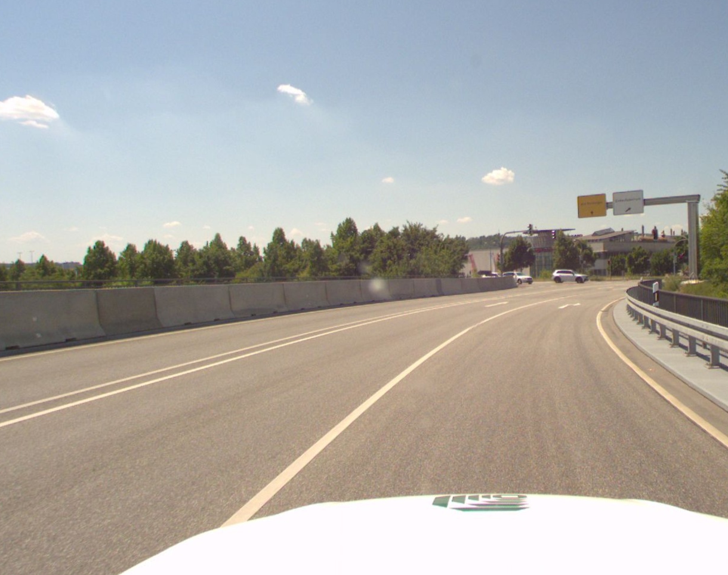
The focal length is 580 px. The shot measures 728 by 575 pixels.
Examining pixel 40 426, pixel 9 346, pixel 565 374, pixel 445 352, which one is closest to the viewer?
pixel 40 426

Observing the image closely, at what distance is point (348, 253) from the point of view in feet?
228

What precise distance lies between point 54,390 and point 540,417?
670cm

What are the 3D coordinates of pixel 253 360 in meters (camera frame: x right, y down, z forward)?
(-1.91, 1.33, 11.34)

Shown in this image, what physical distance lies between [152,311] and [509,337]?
31.4ft

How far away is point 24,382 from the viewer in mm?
9553

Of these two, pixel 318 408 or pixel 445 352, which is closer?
pixel 318 408

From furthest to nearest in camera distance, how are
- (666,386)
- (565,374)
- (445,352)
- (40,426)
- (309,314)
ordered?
(309,314) > (445,352) > (565,374) > (666,386) > (40,426)

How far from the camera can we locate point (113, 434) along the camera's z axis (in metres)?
6.31

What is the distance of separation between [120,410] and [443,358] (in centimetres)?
549

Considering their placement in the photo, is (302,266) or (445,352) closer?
(445,352)

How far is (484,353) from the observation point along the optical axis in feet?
37.8

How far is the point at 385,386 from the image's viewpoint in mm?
8393

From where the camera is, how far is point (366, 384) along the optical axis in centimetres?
856

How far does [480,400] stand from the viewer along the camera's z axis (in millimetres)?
7150

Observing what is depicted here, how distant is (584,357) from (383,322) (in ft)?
30.5

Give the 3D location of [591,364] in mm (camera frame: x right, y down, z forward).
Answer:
(4054, 1351, 9733)

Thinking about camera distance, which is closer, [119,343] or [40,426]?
[40,426]

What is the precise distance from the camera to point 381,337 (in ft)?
48.4

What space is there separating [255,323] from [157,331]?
3501 millimetres

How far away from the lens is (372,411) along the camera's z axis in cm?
676

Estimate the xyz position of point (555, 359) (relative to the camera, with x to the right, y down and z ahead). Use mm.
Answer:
(3600, 1338, 10310)

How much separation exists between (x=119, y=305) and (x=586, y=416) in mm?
12866
